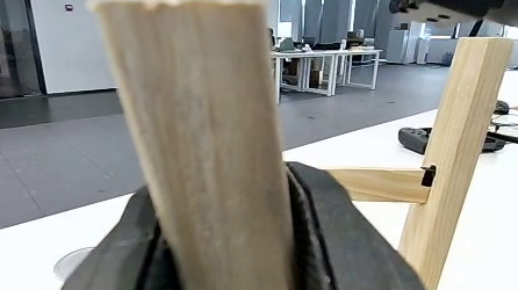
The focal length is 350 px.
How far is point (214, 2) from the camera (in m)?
0.055
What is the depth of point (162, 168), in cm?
6.1
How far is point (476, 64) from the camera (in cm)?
18.2
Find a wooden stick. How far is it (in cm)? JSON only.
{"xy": [189, 57], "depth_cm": 5.7}
